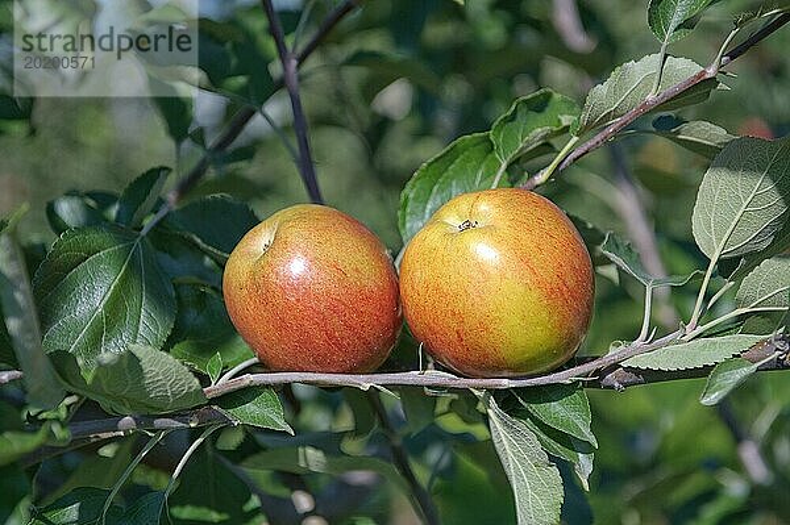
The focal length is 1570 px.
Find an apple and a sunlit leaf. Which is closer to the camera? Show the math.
Apple: at (498, 284), depth ≈ 55.9 cm
Sunlit leaf: at (103, 294), depth ≈ 62.6 cm
Compare the depths: 55.9 < 62.6
Answer: apple
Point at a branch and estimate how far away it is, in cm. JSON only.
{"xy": [437, 376], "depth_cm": 57.7}
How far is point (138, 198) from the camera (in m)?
0.706
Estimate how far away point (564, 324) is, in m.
0.568
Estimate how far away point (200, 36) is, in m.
0.824
